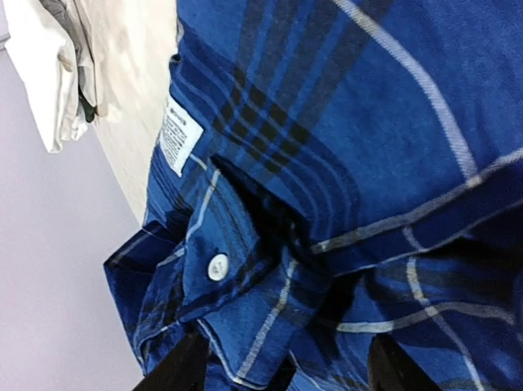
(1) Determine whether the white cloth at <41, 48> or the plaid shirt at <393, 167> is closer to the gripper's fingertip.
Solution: The plaid shirt.
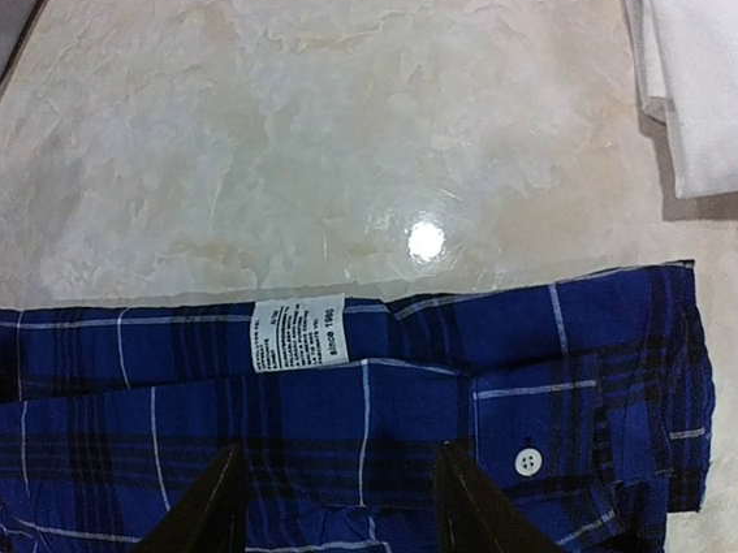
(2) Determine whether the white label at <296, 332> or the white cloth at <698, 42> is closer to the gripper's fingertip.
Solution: The white label.
